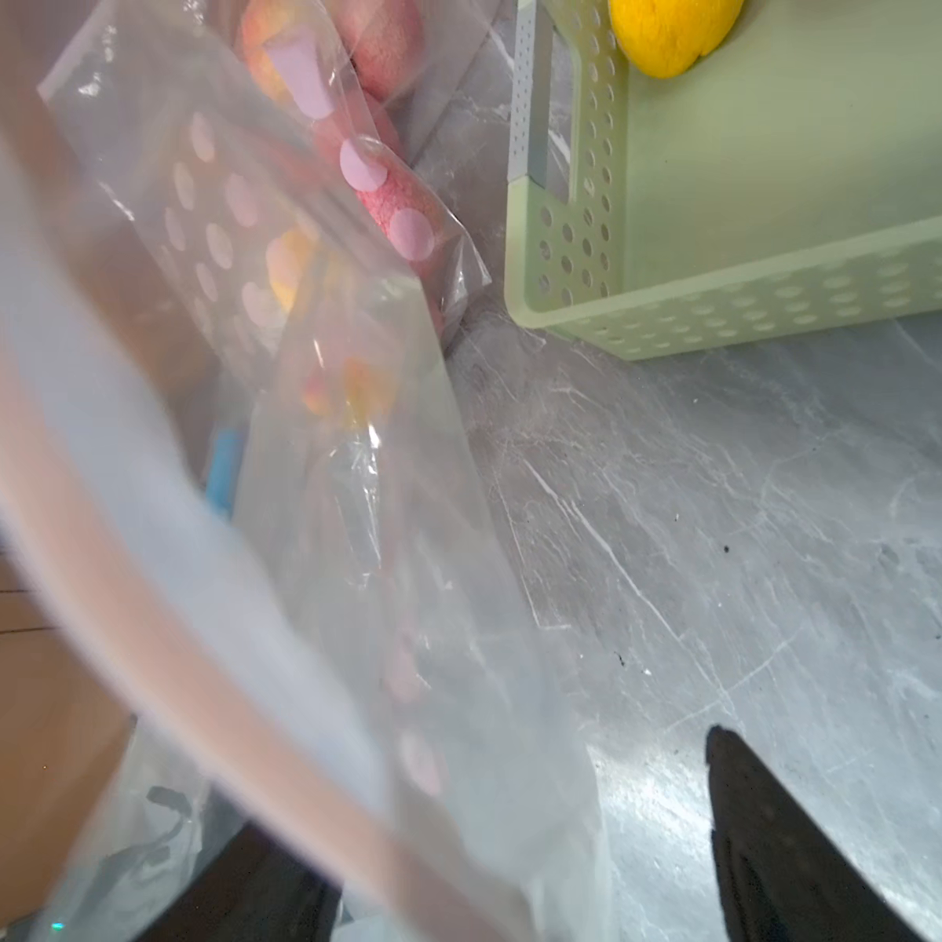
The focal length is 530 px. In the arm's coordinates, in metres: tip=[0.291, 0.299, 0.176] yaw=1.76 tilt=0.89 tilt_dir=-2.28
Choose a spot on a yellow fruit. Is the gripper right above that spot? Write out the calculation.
Yellow fruit: at (667, 34)
Spot straight below the gripper: (765, 655)
Offset right in the picture ≈ -0.013 m
Offset up in the picture ≈ 0.258 m
Picture right, in the arm's axes = (cos(yaw), sin(yaw)) = (cos(1.76), sin(1.76)) = (-0.188, 0.982)
Picture up, in the arm's axes = (-sin(yaw), cos(yaw)) = (-0.982, -0.188)
Move = offset right × picture right + offset up × picture up = -0.013 × (-0.188, 0.982) + 0.258 × (-0.982, -0.188) = (-0.251, -0.061) m
Goal = tip + move = (0.291, 0.299) + (-0.251, -0.061) = (0.040, 0.238) m
Distance to move = √((-0.251)² + (-0.061)²) = 0.258 m
Lined up (within 0.02 m)? 0.258 ≥ 0.02, so no
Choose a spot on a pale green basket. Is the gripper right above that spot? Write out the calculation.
Pale green basket: at (898, 158)
Spot straight below the gripper: (765, 655)
Offset right in the picture ≈ 0.065 m
Offset up in the picture ≈ 0.184 m
Picture right, in the arm's axes = (cos(yaw), sin(yaw)) = (cos(1.76), sin(1.76)) = (-0.188, 0.982)
Picture up, in the arm's axes = (-sin(yaw), cos(yaw)) = (-0.982, -0.188)
Move = offset right × picture right + offset up × picture up = 0.065 × (-0.188, 0.982) + 0.184 × (-0.982, -0.188) = (-0.193, 0.029) m
Goal = tip + move = (0.291, 0.299) + (-0.193, 0.029) = (0.098, 0.328) m
Distance to move = √((-0.193)² + 0.029²) = 0.195 m
Lined up (within 0.02 m)? 0.195 ≥ 0.02, so no
